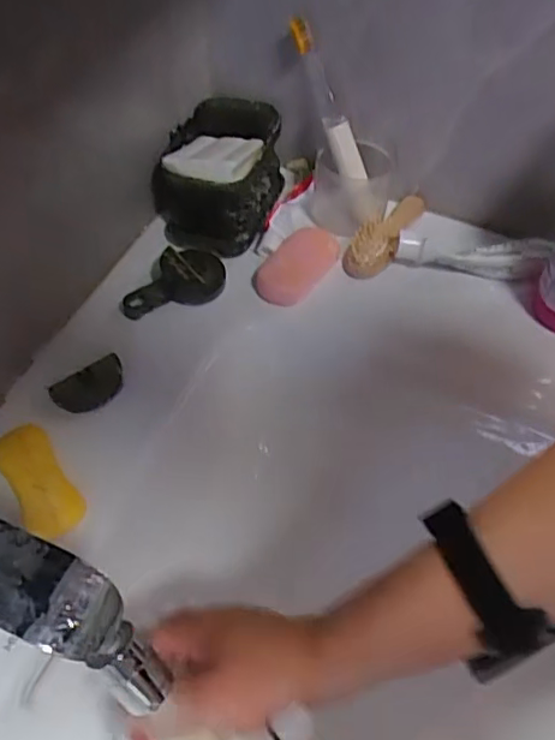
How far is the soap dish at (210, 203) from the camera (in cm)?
64.1
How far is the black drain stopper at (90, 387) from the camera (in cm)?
52.2
